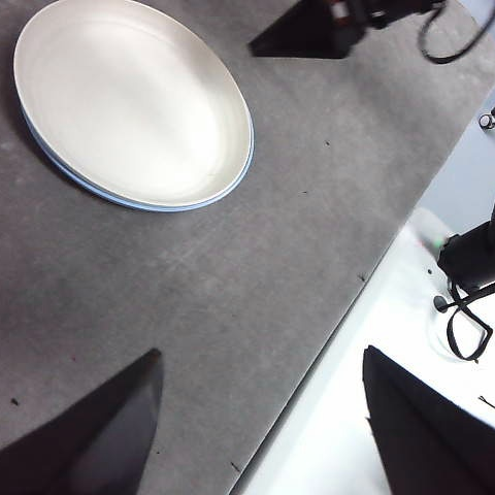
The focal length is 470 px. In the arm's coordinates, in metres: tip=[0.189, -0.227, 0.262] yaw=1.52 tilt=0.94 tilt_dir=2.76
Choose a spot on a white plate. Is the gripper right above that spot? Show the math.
White plate: pixel (131, 103)
Spot straight below the gripper: (121, 454)
Gap right in the picture ≈ -0.036 m (measured parallel to the ground, though from here the point appears right of the landing spot)
Gap up in the picture ≈ 0.288 m
Picture right, in the arm's axes = (cos(yaw), sin(yaw)) = (cos(1.52), sin(1.52)) = (0.051, 0.999)
Picture up, in the arm's axes = (-sin(yaw), cos(yaw)) = (-0.999, 0.051)
Move = gap right × picture right + gap up × picture up = -0.036 × (0.051, 0.999) + 0.288 × (-0.999, 0.051) = (-0.290, -0.021) m
New position = tip + move = (0.189, -0.227) + (-0.290, -0.021) = (-0.101, -0.248) m
Distance to move = √((-0.290)² + (-0.021)²) = 0.291 m
Lined up (within 0.02 m)? 0.291 ≥ 0.02, so no
